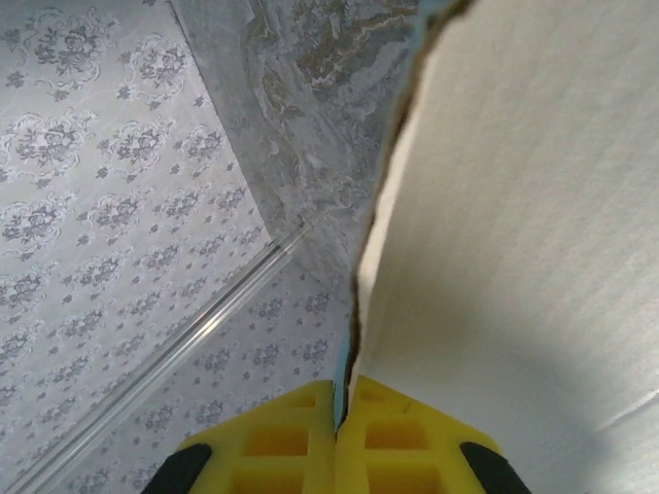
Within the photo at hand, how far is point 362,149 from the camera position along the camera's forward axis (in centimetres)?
30.8

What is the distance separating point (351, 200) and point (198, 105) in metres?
0.219

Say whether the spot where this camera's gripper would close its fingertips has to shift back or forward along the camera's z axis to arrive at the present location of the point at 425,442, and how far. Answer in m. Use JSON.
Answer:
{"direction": "back", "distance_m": 0.027}

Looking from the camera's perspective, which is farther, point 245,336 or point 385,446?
point 245,336

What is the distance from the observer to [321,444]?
2.53 inches

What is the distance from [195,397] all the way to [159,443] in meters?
0.086

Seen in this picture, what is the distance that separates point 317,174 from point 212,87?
15.6 cm

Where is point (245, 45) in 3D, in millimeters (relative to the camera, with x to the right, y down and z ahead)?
(-69, -162, 321)

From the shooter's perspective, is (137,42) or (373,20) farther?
(137,42)

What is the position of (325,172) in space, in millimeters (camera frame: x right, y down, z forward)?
(-5, -72, 384)

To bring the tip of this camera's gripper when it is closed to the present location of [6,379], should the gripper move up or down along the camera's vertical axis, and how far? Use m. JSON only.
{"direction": "down", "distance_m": 0.125}

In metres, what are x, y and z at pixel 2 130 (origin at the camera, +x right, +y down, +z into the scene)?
(-0.270, -0.096, 0.327)

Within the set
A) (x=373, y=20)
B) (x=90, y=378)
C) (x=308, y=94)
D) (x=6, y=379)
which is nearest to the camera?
(x=373, y=20)

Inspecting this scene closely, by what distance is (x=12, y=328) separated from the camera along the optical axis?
44.7 centimetres

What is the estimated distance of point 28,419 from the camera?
0.552m

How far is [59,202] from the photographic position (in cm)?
40.1

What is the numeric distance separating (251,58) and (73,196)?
0.779ft

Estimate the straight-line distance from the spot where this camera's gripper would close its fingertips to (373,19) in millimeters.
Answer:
194

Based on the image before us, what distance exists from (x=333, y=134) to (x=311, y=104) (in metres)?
0.029

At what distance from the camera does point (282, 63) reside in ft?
0.984

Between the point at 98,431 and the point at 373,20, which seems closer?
the point at 373,20

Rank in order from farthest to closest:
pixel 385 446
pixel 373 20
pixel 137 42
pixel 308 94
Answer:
pixel 137 42
pixel 308 94
pixel 373 20
pixel 385 446

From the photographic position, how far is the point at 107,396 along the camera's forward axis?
0.661m

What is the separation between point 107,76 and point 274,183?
0.215 m

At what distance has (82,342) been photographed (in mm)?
546

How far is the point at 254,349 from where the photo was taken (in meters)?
0.712

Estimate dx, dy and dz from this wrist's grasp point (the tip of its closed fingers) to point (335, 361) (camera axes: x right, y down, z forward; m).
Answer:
(0.006, 0.161, 0.597)
